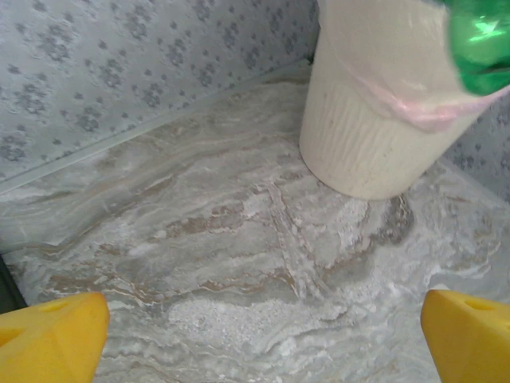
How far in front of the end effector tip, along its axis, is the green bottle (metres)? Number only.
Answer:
0.227
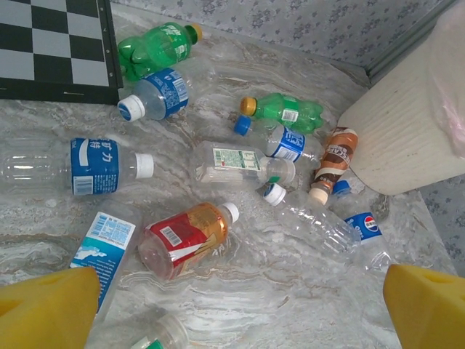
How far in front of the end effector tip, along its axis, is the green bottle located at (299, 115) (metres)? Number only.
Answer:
0.431
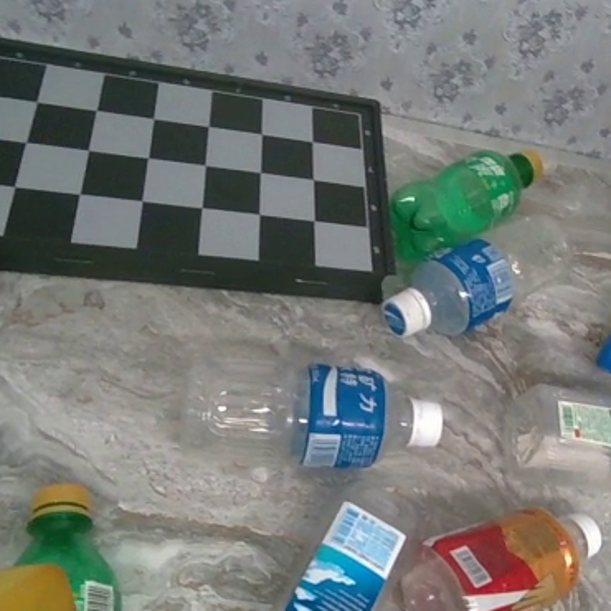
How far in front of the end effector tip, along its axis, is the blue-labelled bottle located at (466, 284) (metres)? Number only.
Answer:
0.365
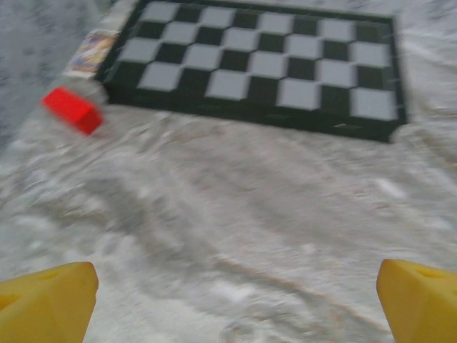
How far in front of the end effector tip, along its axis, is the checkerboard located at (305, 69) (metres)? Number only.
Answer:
0.279
